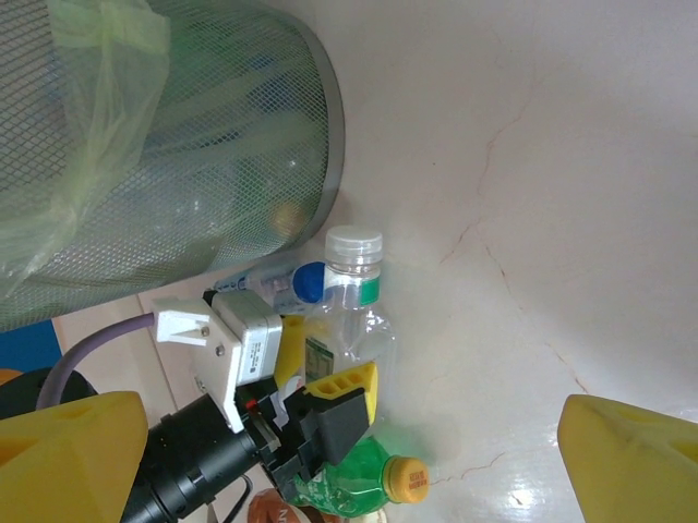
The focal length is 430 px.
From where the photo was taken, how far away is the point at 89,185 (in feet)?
0.646

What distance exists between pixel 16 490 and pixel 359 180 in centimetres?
28.9

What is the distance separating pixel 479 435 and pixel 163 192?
0.255 m

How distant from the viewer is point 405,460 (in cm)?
30.8

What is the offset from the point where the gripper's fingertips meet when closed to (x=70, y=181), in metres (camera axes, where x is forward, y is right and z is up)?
(0.099, -0.127, 0.070)

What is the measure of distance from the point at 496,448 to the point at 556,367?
7.7cm

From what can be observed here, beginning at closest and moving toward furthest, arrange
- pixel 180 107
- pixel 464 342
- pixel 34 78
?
pixel 34 78 → pixel 180 107 → pixel 464 342

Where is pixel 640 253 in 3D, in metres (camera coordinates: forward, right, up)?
(0.204, 0.141, 0.004)

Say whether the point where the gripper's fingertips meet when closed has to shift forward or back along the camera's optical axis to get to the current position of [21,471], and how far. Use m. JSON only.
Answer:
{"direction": "back", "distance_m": 0.032}

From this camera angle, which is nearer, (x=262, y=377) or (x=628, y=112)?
(x=628, y=112)

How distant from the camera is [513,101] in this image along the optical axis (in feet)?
0.764

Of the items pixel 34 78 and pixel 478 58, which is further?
pixel 478 58

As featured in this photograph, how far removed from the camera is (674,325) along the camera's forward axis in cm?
20.0

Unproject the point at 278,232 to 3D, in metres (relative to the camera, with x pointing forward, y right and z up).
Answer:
(0.339, -0.054, 0.023)

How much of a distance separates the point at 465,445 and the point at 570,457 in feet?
0.761

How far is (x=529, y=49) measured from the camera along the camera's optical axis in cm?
22.2

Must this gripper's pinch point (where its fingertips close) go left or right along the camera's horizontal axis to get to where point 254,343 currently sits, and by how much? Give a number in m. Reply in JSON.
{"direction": "left", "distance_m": 0.050}

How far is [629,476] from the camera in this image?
0.238ft

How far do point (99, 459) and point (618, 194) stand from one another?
0.752ft

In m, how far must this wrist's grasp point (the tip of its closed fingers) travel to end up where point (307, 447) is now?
0.188

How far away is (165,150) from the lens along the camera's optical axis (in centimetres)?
23.0

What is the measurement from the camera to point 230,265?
33.9 centimetres

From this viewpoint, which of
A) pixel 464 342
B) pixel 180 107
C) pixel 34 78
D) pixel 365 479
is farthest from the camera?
pixel 365 479

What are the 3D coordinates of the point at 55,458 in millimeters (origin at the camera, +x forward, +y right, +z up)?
(67, -46, -31)

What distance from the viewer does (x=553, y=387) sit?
0.247 metres

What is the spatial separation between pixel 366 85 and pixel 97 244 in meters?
0.203
